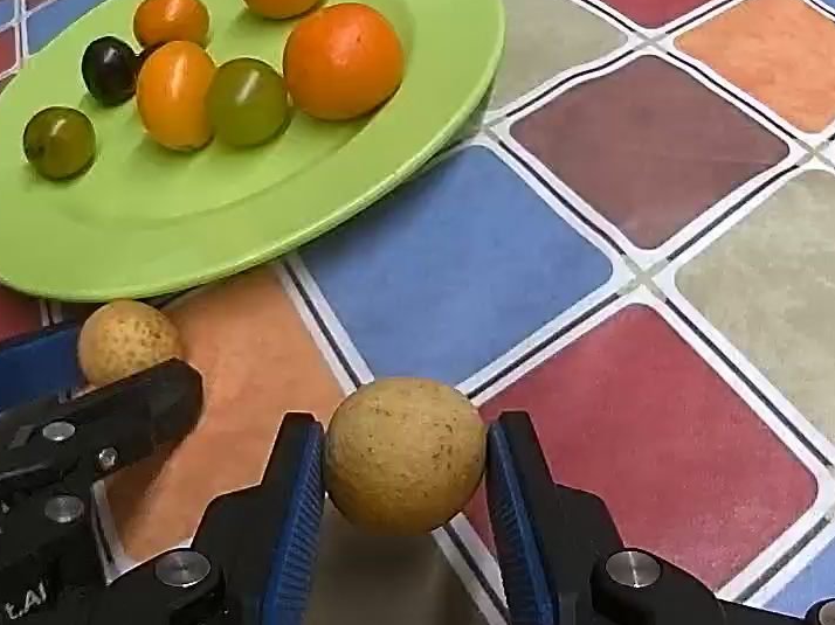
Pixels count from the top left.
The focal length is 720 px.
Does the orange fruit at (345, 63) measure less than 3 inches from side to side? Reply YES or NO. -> YES
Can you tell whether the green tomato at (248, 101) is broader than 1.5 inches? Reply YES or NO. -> NO
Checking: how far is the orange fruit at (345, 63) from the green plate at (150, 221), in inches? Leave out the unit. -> 3.2
